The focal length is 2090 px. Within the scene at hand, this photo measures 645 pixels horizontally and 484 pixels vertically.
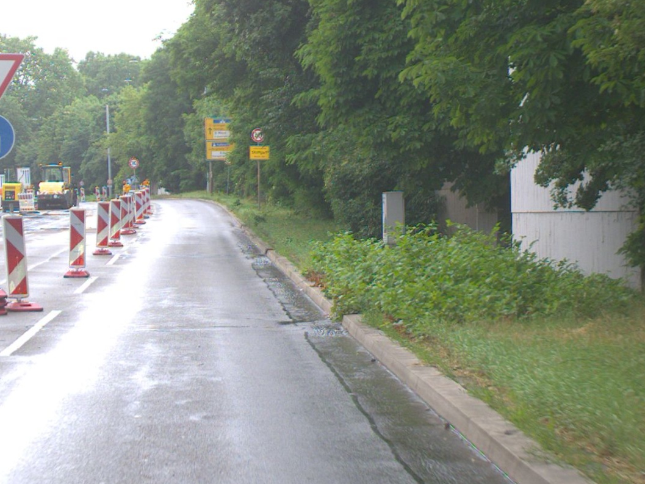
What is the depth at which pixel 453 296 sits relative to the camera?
21203 mm

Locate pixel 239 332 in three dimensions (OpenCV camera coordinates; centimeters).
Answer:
(-91, 98, 2279)

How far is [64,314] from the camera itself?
25.9 metres

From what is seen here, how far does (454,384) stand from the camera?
15525 mm

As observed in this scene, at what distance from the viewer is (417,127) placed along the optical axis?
39.4 metres

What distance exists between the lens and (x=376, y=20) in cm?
4018

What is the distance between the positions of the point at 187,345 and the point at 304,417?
6562 millimetres

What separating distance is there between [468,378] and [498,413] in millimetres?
2486

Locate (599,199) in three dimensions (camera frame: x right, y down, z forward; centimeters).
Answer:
(418, -64, 3183)

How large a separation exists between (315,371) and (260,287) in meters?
14.5

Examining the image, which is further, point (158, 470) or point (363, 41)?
point (363, 41)

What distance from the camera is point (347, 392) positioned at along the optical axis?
16.2 m

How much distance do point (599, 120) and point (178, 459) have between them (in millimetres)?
15168

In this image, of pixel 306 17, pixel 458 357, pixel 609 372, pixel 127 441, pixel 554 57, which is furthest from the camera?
pixel 306 17

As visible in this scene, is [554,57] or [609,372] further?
[554,57]

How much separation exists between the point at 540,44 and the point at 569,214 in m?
10.9

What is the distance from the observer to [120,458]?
12.0 metres

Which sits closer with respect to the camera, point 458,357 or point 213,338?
point 458,357

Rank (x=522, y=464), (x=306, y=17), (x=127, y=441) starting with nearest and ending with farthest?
1. (x=522, y=464)
2. (x=127, y=441)
3. (x=306, y=17)

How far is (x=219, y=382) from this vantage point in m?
16.9

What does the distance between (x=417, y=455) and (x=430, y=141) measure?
1071 inches

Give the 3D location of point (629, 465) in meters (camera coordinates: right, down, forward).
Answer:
(1.59, 1.15, 10.93)

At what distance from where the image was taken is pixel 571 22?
79.2 feet
